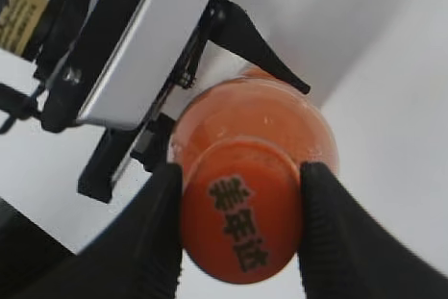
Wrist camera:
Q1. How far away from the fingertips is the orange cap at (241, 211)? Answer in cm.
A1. Something like 1.6cm.

